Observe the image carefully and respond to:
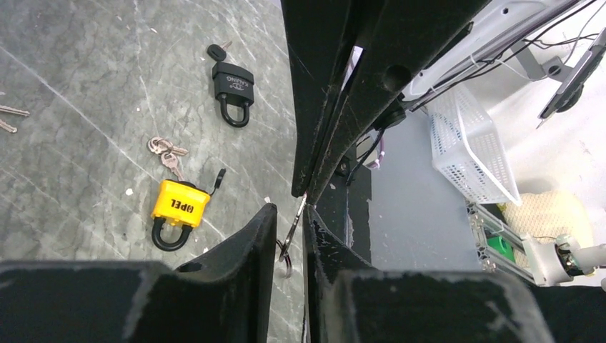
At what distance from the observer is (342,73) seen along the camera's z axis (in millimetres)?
101

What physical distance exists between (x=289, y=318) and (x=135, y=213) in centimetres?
19.9

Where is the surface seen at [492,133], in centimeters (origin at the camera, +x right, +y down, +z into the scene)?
(58.0, -12.0, 93.2)

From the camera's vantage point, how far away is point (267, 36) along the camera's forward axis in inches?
21.78

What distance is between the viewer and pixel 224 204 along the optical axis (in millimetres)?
356

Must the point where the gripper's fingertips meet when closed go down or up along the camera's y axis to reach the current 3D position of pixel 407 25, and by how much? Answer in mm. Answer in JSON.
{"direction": "up", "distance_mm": 55}

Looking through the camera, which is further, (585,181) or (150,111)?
(585,181)

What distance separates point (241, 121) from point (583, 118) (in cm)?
139.1

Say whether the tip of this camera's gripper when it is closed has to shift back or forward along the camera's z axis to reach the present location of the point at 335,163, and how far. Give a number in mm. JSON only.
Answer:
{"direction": "back", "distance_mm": 22}

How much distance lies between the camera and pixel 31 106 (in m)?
0.274

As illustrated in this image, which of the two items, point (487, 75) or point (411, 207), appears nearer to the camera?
point (411, 207)

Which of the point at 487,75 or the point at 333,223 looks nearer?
the point at 333,223

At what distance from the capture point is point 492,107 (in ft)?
3.368

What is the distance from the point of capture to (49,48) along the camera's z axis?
0.999 ft

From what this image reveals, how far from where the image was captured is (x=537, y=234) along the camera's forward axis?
136.4cm

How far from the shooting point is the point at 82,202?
268 mm

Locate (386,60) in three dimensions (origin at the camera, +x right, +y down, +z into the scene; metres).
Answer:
(0.024, -0.033, 0.089)

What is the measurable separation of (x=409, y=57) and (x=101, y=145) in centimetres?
30.9

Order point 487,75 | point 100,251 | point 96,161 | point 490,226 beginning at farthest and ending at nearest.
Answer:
point 487,75
point 490,226
point 96,161
point 100,251

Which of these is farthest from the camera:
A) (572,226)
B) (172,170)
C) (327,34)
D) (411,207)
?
(572,226)

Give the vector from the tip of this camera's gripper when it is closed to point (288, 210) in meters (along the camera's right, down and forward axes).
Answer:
(-0.012, 0.032, 0.265)

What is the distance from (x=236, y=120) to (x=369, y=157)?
27.6 centimetres

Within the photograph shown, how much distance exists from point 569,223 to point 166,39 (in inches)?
65.00

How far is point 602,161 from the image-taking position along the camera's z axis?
1409 millimetres

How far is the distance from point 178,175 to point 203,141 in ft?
0.194

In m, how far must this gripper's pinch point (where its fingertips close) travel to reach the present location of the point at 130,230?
0.206

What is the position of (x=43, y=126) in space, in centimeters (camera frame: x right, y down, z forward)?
(-23.2, -4.2, 27.3)
